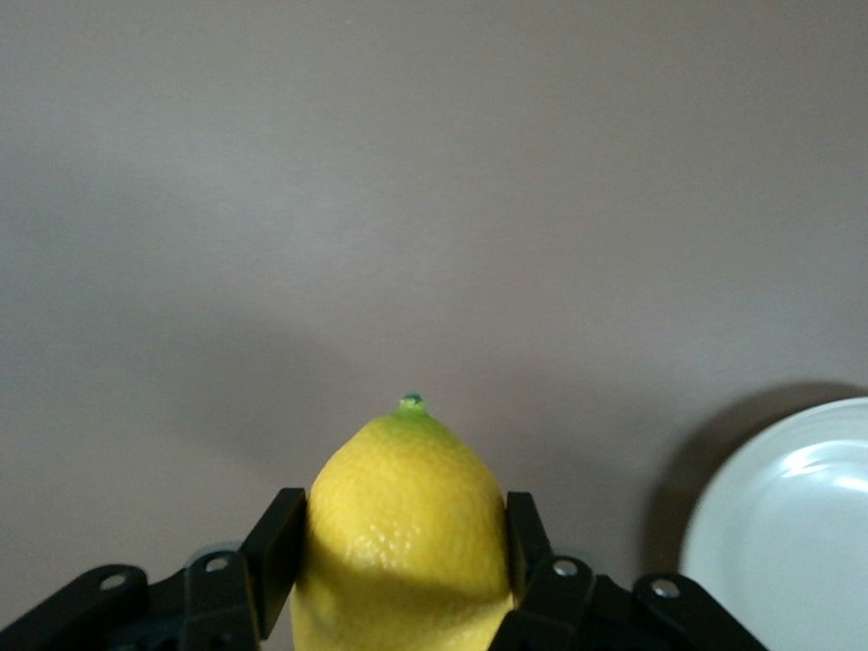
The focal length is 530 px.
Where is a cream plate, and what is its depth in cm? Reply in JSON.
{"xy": [776, 541], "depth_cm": 29.4}
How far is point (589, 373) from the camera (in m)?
0.305
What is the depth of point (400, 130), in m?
0.302
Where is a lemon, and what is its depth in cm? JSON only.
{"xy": [404, 566], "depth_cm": 12.2}
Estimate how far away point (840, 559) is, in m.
0.293
